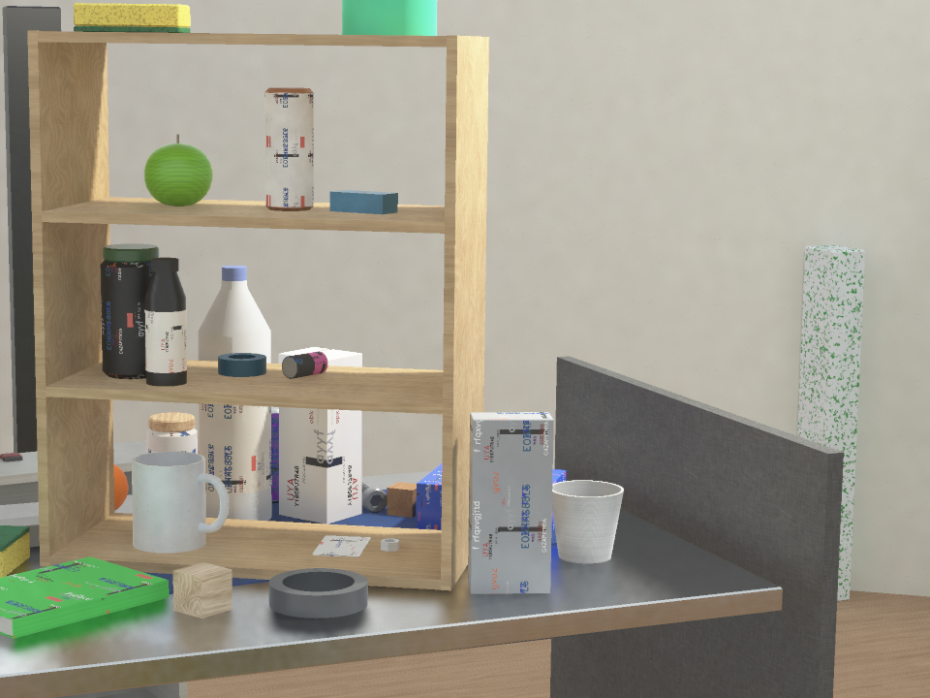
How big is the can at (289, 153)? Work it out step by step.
Real size ≈ 13.4 cm
Edge pixels: (289, 87), (289, 210)
Size in pixels = 210 - 87 = 123 px
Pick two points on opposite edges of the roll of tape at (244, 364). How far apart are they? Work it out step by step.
Real size ≈ 5.4 cm
Edge pixels: (218, 364), (265, 364)
Size in pixels = 265 - 218 = 47 px
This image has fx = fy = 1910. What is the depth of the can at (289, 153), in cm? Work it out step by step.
Distance = focal length × real size / size in pixels = 1910 × 13.4 / 123 = 208.1 cm
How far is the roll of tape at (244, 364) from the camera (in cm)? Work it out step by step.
Distance = focal length × real size / size in pixels = 1910 × 5.4 / 47 = 219.4 cm
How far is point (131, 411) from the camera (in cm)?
575.8
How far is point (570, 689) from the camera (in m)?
2.71
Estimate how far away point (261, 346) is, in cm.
229.6
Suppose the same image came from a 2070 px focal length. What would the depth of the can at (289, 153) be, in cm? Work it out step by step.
Distance = focal length × real size / size in pixels = 2070 × 13.4 / 123 = 225.5 cm
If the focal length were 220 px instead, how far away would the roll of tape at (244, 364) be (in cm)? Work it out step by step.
Distance = focal length × real size / size in pixels = 220 × 5.4 / 47 = 25.3 cm
